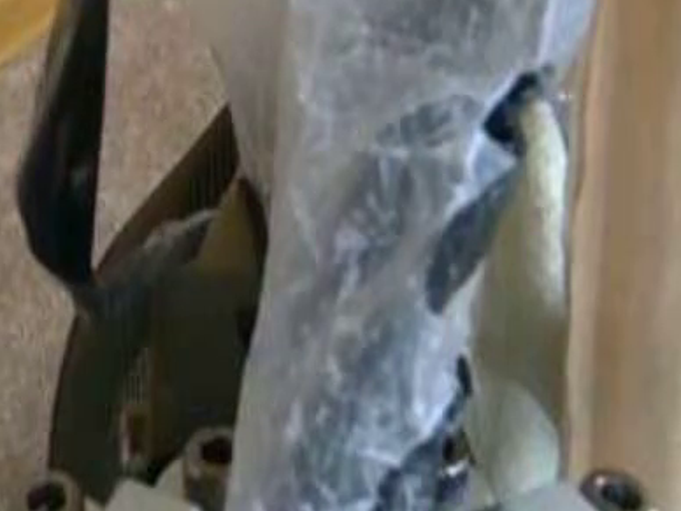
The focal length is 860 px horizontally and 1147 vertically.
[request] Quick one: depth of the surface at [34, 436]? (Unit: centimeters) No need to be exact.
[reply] That's 36 centimeters.
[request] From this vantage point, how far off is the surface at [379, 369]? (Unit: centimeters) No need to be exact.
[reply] It's about 9 centimeters away.
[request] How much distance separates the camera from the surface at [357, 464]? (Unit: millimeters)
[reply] Approximately 93 millimeters.
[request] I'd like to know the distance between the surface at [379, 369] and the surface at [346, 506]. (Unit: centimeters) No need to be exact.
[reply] Roughly 1 centimeter.
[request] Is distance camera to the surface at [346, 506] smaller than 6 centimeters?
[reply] no
